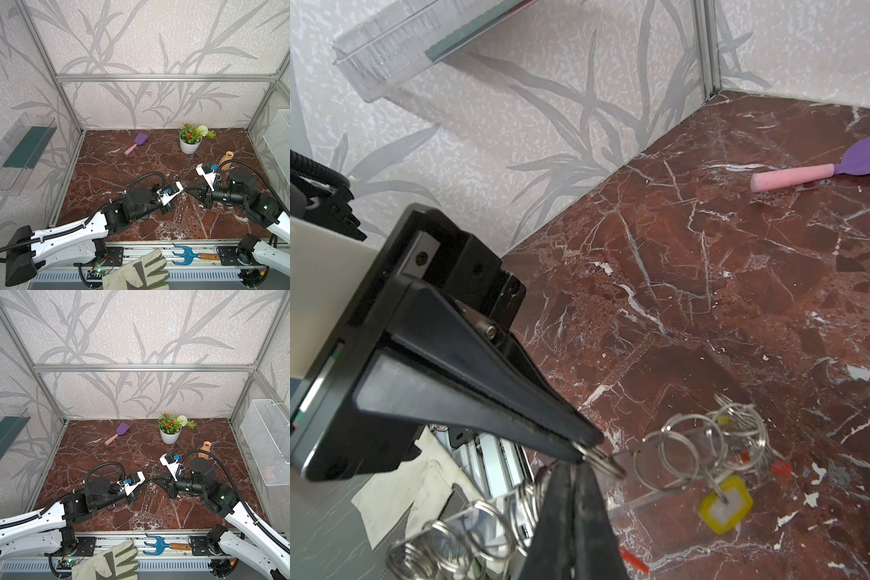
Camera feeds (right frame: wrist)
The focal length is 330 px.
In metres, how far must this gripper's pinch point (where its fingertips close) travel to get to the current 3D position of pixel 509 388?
0.03

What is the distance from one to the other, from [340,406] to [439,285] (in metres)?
0.06

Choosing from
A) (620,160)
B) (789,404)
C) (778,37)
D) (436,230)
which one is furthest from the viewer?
(620,160)

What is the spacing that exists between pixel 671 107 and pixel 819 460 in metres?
0.75

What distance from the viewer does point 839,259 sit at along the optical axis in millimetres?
402

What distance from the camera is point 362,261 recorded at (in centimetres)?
12.2

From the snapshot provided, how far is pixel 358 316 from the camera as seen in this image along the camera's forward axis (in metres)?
0.12

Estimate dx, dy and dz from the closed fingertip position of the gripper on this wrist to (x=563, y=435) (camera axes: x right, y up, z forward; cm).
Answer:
(-0.1, 0.7, 1.1)

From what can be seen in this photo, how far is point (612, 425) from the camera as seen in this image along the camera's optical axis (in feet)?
1.26

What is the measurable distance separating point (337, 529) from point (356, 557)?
0.215ft

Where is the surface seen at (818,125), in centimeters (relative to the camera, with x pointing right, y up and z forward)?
(39.5, 25.6, 55.9)

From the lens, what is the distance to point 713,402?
35.8 cm

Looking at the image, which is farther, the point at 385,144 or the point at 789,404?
the point at 385,144

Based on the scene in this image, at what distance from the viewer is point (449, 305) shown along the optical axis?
0.375 feet

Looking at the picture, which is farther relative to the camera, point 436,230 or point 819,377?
point 819,377

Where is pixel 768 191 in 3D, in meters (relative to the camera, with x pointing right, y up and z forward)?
(0.286, 0.140, 0.512)

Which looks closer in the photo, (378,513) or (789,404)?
(789,404)

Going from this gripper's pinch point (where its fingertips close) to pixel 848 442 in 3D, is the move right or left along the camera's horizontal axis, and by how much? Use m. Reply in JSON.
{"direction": "right", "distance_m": 0.240}

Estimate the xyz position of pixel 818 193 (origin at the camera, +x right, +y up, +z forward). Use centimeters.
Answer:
(33.5, 12.7, 47.3)

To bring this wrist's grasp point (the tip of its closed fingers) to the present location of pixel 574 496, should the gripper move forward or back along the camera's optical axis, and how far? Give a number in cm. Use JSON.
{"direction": "back", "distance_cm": 1.7}

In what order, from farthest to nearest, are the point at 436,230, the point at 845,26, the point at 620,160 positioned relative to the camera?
the point at 620,160
the point at 845,26
the point at 436,230

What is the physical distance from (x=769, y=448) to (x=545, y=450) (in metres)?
0.30

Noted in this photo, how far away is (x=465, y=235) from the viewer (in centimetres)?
14.5

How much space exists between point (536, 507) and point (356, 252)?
33.0cm

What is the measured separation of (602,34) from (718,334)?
0.60 metres

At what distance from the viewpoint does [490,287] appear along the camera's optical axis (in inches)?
6.43

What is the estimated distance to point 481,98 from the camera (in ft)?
2.04
